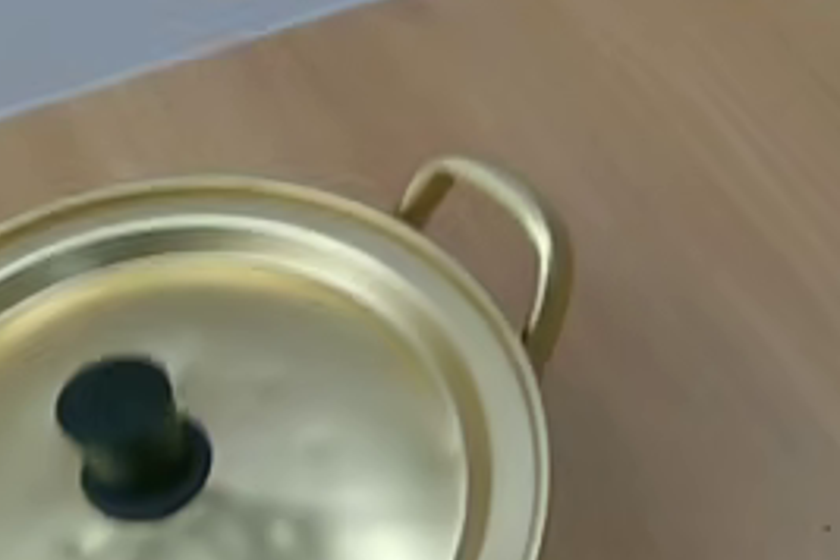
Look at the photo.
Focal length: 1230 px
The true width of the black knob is 0.022 meters.
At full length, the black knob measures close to 0.033 meters.
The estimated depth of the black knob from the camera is 0.232 meters.
